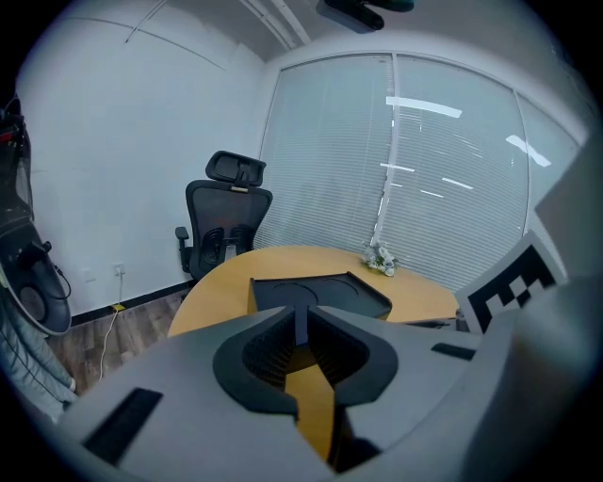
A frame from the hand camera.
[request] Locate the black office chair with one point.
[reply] (226, 221)
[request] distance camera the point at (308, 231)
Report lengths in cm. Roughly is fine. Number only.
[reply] 103
